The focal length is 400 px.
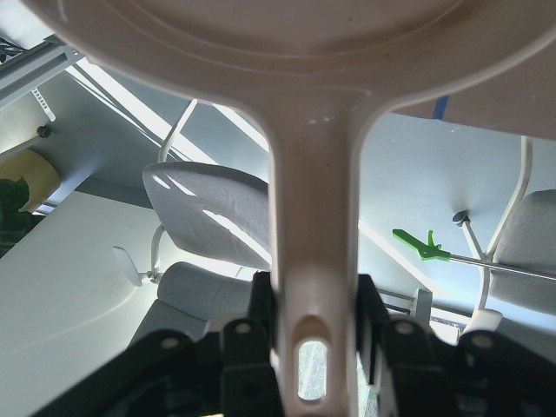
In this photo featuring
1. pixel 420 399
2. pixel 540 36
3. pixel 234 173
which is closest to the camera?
pixel 420 399

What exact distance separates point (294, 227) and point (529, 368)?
0.077 meters

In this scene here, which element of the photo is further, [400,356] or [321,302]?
[321,302]

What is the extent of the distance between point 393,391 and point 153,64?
12.5cm

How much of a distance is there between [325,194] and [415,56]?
0.066 meters

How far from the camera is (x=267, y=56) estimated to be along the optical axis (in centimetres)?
16.3

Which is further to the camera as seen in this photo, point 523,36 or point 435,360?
point 523,36

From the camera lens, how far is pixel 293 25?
0.160 metres

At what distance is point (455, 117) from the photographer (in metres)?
0.399

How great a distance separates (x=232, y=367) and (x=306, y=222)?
6.0 cm

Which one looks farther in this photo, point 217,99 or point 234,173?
point 234,173

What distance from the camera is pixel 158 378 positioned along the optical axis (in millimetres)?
96

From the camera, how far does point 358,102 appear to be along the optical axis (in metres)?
0.141

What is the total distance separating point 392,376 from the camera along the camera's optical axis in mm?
90

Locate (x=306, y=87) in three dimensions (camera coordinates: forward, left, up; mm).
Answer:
(147, -9, 44)

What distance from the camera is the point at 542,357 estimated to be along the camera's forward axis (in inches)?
4.00

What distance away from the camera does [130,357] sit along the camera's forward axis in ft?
0.322

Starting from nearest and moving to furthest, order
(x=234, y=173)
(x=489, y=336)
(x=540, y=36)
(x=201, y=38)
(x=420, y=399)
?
1. (x=420, y=399)
2. (x=489, y=336)
3. (x=540, y=36)
4. (x=201, y=38)
5. (x=234, y=173)

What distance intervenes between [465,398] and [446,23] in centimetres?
13.3

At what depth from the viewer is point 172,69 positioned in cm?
14.4

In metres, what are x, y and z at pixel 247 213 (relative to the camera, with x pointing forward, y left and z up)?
(0.972, 0.084, -0.014)

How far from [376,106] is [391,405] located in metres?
0.096

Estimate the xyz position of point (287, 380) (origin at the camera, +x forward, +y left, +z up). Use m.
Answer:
(0.141, -0.002, -0.061)
